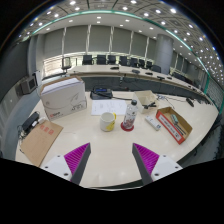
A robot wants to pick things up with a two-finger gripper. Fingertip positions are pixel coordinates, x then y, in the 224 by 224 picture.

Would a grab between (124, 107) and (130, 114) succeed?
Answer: No

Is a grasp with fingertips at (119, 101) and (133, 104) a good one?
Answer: No

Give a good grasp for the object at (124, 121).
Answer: [[126, 103], [139, 108]]

